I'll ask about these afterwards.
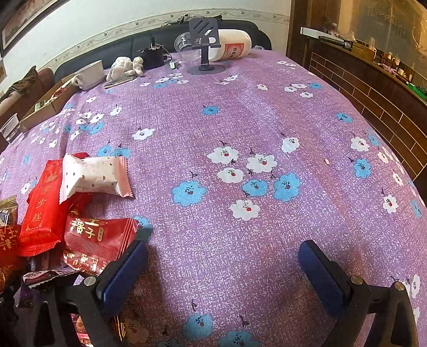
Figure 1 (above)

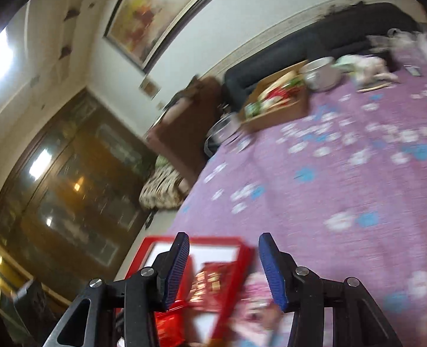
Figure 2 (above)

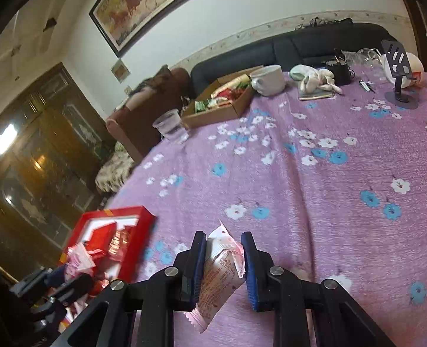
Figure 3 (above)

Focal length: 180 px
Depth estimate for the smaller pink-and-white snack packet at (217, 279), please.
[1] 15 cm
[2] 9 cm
2
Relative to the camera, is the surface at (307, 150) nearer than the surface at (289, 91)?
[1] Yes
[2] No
1
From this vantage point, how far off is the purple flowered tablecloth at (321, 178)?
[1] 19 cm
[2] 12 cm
1
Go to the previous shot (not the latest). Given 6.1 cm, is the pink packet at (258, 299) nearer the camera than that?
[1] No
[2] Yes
1
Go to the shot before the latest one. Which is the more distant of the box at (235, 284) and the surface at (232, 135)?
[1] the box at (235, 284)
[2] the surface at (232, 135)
2
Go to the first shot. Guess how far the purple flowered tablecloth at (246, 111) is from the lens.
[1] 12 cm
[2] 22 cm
2
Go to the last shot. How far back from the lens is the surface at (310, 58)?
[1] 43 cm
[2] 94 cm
2
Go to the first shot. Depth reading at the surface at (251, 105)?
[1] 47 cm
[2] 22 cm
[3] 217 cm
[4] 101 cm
2
